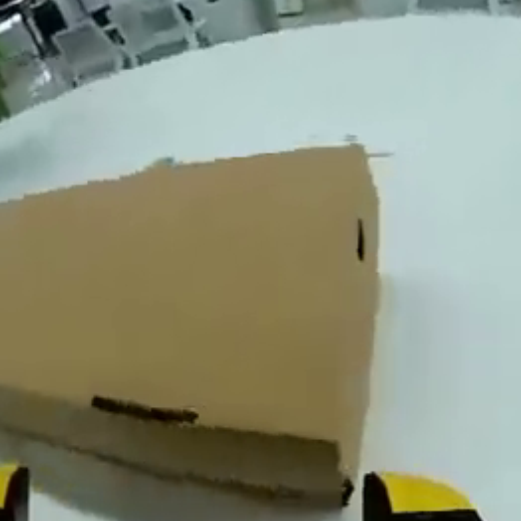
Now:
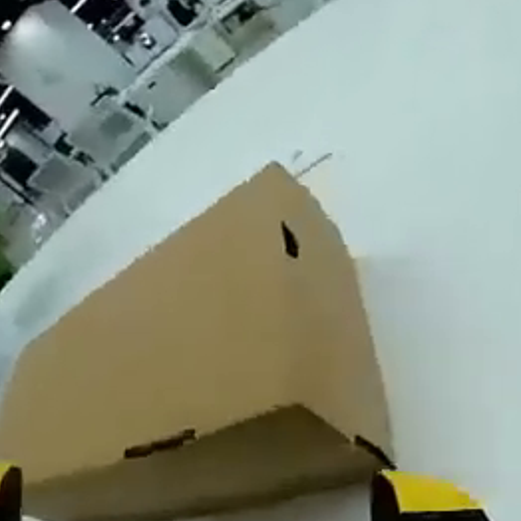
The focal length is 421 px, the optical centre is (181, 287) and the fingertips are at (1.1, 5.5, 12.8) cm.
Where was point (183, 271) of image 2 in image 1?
[218, 212]
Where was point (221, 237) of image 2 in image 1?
[273, 196]
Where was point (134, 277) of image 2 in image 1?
[143, 189]
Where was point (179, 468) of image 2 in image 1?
[143, 436]
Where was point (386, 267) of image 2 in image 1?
[407, 291]
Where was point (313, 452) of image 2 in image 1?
[294, 471]
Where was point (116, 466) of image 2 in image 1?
[78, 408]
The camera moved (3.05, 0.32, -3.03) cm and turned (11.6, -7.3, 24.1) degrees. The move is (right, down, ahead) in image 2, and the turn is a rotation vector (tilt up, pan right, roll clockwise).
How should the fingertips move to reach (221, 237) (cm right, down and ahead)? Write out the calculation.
Same point in image 1: (273, 196)
Lens distortion: small
Without the rotation = (273, 196) rotated by (-11.6, 7.3, -24.1) degrees = (298, 238)
Disparity in x = 298 - 221 = 77 px
Pixels from centre = 298 - 181 = 117 px
Depth = (focal length × move right - pixels from centre × move ahead) / disparity = (421 × 3.05 - 117 × (-3.03)) / 77 = (1284.05 - (-354.51)) / 77 = 1638.56 / 77 = 21.3 cm
Right of the camera = (x - centre x) × depth / focal length = (221 - 181) × 21.3 / 421 = 2.0 cm
Down from the camera = (y - centre y) × depth / focal length = (237 - 287) × 21.3 / 421 = -2.5 cm
From the fingertips = (right, down, depth) - fingertips = (2.0, -2.5, 21.3) - (1.1, 5.5, 12.8) = (0.9, -8.0, 8.5) cm
Between the fingers? no
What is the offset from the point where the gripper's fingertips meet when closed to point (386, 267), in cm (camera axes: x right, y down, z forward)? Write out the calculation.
Same point in image 1: (407, 291)
Lens distortion: large, but it has little effect on this depth
Without the rotation = (407, 291) rotated by (-11.6, 7.3, -24.1) degrees = (478, 266)
Disparity in x = 478 - 386 = 92 px
Pixels from centre = 478 - 181 = 297 px
Depth = (focal length × move right - pixels from centre × move ahead) / disparity = (421 × 3.05 - 297 × (-3.03)) / 92 = (1284.05 - (-899.91)) / 92 = 2183.96 / 92 = 23.7 cm
Right of the camera ≈ 12.6 cm
Down from the camera ≈ -1.2 cm
From the fingertips = (right, down, depth) - fingertips = (12.6, -1.2, 23.7) - (1.1, 5.5, 12.8) = (11.5, -6.7, 10.9) cm
Between the fingers? no
